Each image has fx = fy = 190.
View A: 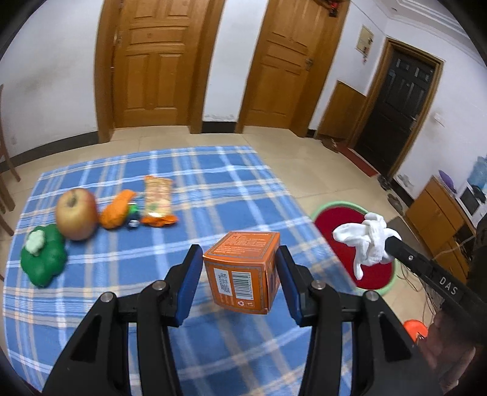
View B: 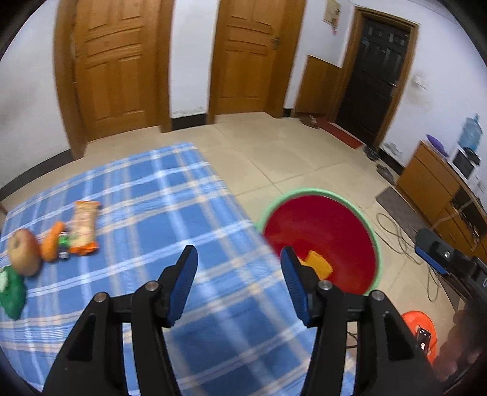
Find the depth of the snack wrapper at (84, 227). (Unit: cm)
About 18.8cm
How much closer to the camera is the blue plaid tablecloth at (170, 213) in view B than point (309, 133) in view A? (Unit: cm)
198.0cm
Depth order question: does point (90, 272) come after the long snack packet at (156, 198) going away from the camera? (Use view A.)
No
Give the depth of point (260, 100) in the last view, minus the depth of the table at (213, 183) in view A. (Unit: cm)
172.1cm
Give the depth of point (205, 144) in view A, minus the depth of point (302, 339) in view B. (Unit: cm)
139.3cm
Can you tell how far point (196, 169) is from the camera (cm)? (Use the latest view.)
About 33.1cm
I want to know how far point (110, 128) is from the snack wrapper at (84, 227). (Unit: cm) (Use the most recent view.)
About 175.8cm
